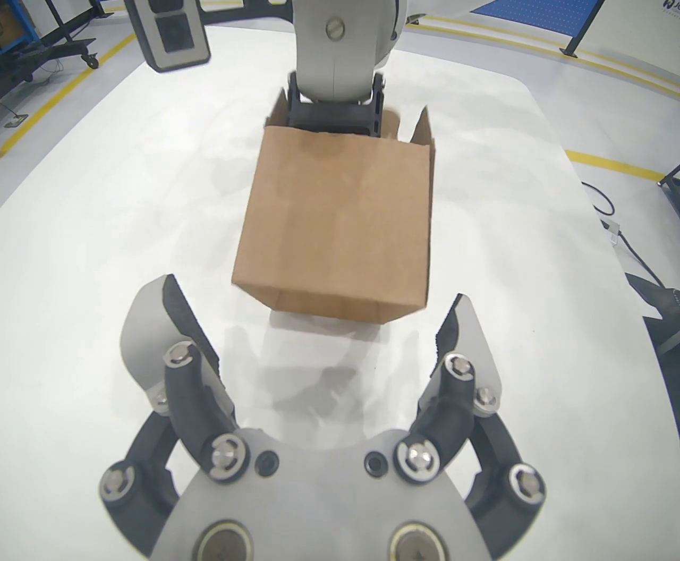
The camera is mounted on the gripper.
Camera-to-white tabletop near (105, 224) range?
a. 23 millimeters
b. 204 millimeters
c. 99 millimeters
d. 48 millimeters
b
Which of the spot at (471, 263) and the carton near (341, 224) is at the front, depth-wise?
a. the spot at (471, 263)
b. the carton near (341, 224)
b
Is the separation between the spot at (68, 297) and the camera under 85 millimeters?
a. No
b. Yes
a
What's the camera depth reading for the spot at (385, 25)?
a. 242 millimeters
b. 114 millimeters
b
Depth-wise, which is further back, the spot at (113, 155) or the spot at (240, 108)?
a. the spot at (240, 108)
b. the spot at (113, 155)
a
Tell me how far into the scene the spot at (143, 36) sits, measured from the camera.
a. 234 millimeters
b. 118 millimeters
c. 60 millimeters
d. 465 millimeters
b
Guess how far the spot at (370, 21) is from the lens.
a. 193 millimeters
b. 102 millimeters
b
